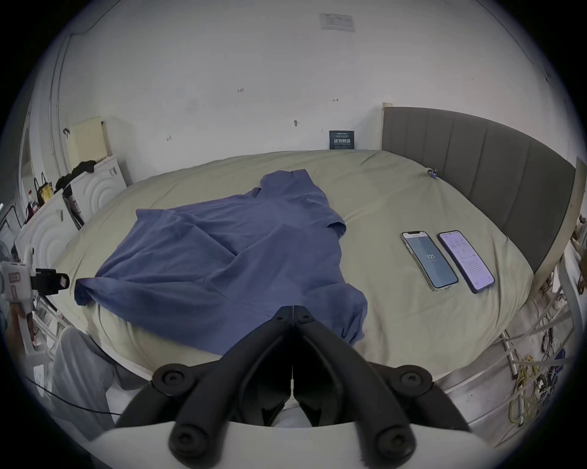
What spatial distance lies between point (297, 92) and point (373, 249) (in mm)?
1098

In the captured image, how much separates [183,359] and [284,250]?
22.7cm

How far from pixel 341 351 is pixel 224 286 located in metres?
0.209

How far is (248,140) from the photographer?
3.470 ft

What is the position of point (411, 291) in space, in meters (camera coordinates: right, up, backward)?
(0.183, -0.088, -0.220)

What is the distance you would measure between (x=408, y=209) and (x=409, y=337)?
324mm

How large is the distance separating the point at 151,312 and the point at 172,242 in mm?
184

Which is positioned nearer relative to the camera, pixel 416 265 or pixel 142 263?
pixel 416 265

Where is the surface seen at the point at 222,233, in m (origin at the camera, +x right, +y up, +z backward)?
(-0.153, 0.002, -0.351)

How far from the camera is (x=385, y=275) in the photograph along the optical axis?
0.820ft

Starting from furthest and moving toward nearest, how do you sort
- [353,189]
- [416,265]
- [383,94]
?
1. [383,94]
2. [353,189]
3. [416,265]

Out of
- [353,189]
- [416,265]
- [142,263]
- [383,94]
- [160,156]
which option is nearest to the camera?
[416,265]

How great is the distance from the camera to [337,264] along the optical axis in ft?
0.868

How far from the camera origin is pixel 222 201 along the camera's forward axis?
479 mm

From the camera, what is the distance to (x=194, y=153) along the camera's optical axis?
108.2 cm

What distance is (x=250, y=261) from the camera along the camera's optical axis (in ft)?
0.827

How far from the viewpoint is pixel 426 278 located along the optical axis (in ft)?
0.761

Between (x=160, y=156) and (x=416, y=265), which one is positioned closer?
(x=416, y=265)

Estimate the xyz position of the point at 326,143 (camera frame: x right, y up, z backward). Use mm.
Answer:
(223, 624, -1077)

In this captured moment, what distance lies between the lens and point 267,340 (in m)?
0.070

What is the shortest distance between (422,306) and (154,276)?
45.5cm

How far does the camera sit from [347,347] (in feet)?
0.206

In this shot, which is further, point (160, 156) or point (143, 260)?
point (160, 156)
